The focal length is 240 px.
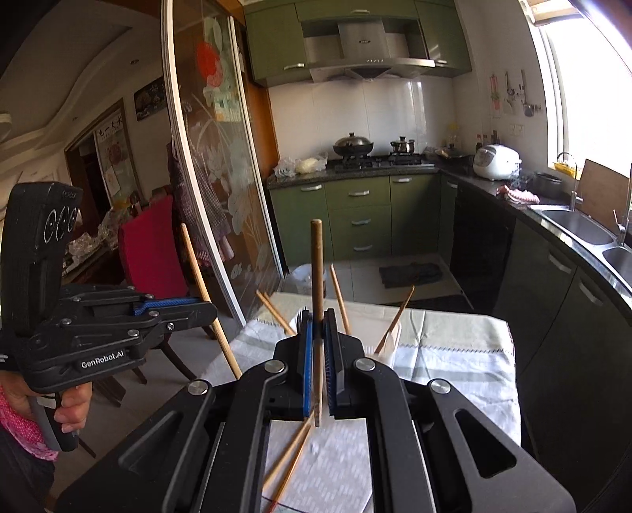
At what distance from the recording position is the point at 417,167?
5.058 feet

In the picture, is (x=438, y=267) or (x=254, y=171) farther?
(x=438, y=267)

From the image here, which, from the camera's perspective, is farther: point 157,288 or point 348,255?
point 348,255

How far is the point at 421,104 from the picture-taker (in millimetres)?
1713

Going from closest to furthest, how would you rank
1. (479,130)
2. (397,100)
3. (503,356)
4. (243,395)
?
1. (243,395)
2. (503,356)
3. (479,130)
4. (397,100)

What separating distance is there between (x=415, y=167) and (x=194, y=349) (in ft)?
6.535

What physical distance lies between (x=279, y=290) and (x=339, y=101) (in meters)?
1.690

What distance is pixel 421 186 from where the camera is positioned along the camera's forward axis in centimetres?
157.7

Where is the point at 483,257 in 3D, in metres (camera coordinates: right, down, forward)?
(0.921, -0.015, 1.092)

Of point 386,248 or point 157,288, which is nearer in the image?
point 157,288

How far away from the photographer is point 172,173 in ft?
3.340

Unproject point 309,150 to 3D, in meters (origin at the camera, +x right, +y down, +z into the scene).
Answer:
(-0.038, -0.987, 2.022)

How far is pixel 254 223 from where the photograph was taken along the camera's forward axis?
4.825 ft

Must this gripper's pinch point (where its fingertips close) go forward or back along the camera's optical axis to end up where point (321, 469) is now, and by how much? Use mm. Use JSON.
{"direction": "forward", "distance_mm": 119}

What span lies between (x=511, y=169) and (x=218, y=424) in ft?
5.442

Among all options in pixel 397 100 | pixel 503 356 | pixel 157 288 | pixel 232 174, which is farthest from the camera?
pixel 397 100

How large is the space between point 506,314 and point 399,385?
123.5cm

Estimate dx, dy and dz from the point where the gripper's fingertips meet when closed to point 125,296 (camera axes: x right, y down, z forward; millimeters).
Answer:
(-134, -11, 3)

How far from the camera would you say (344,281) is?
6.111 ft

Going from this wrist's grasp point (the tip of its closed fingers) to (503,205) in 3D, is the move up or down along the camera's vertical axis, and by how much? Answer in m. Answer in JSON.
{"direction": "up", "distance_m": 0.282}

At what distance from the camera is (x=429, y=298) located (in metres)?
1.503

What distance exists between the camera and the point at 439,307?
1.394 metres

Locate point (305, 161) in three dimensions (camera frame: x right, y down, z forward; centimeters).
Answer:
(-6.8, -78.3, 180.8)

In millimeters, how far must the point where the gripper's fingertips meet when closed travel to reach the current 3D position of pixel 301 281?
1524

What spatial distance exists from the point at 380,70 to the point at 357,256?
153.1cm

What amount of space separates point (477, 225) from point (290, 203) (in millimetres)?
1260

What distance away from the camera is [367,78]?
152.9cm
